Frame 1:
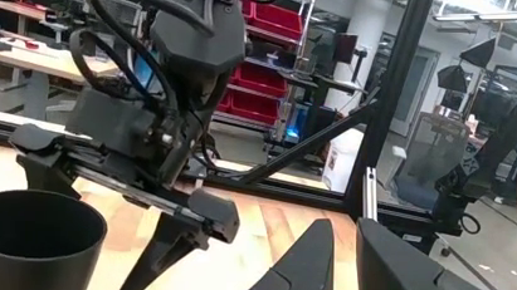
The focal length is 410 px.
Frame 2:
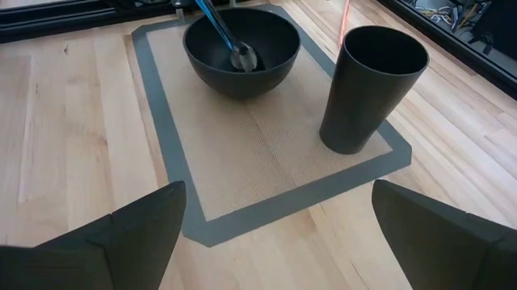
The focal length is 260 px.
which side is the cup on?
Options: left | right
right
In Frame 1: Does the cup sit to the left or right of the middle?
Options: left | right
left
